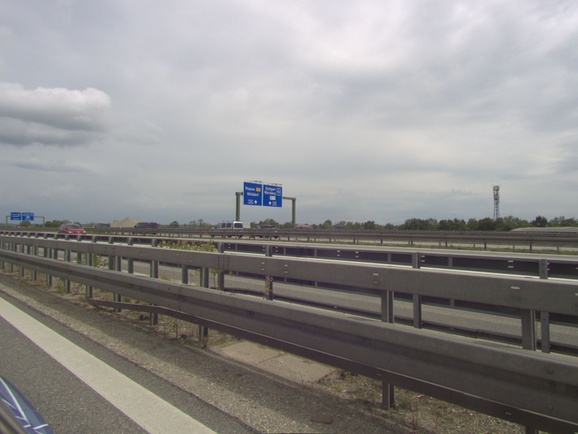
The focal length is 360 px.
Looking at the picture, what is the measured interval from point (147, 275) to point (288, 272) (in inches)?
176

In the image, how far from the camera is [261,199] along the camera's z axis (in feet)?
218

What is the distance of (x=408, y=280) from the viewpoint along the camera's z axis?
974 centimetres

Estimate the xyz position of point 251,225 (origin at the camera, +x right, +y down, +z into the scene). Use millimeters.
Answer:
(-3932, 826, 38038)

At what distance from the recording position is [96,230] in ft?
177

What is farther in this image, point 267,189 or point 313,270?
point 267,189

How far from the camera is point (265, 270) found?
12.0m

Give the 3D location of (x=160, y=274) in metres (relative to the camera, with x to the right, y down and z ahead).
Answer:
(-4.09, 1.76, 11.56)

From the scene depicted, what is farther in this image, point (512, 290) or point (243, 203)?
point (243, 203)

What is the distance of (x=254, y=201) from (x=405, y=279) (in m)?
56.5

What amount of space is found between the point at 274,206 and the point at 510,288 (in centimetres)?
6145

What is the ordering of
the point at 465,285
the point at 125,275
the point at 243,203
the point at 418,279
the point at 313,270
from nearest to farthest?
1. the point at 465,285
2. the point at 418,279
3. the point at 125,275
4. the point at 313,270
5. the point at 243,203

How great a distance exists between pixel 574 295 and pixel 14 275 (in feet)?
51.4

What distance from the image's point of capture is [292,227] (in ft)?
241

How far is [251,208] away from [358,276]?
181 ft

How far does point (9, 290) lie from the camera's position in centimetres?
885

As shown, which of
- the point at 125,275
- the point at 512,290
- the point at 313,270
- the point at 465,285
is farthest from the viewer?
the point at 313,270

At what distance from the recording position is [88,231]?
56.1m

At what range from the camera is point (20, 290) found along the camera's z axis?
8.84 m

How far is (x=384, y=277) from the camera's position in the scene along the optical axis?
10226 millimetres

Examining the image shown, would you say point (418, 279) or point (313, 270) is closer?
point (418, 279)

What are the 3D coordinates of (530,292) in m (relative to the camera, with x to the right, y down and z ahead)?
(5.28, 1.60, 7.79)

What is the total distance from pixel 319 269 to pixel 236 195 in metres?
52.0
